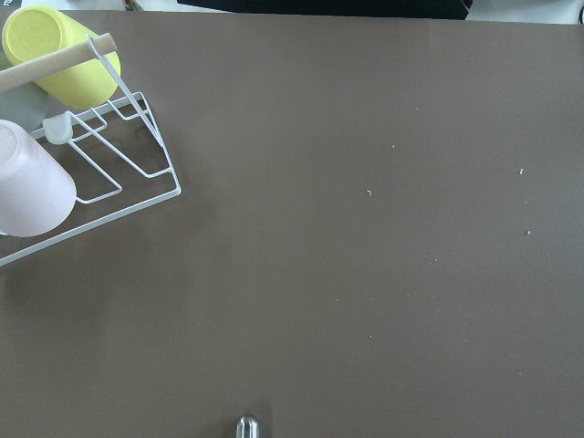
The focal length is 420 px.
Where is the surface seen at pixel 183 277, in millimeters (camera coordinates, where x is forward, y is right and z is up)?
(449, -115, -60)

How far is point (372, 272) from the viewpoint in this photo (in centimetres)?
45.3

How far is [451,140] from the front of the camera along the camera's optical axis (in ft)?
1.62

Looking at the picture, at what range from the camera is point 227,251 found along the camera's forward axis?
45.7 centimetres

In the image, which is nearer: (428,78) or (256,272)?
(256,272)

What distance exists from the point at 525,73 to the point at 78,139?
1.762 feet

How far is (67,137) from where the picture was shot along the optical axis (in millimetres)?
316

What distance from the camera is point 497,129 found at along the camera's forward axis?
49.8cm

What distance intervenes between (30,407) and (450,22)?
642 millimetres

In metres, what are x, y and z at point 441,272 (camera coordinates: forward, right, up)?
(0.453, 0.159, -0.054)

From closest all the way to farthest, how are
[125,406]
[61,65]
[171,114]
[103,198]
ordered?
[61,65] < [125,406] < [103,198] < [171,114]

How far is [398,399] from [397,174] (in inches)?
9.36

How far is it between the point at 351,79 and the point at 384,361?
0.33 meters

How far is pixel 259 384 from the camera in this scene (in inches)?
16.62

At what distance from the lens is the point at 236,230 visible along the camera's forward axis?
0.46 meters

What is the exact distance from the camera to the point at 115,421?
0.41 meters

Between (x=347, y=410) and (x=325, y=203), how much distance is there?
0.21 meters

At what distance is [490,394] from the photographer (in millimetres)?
422

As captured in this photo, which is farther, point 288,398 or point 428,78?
point 428,78

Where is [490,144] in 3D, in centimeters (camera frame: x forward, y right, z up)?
(49.2, 23.0, 8.9)

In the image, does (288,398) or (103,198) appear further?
(103,198)

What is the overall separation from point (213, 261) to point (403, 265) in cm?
20.4

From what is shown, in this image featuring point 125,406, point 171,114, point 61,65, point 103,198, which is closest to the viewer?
point 61,65
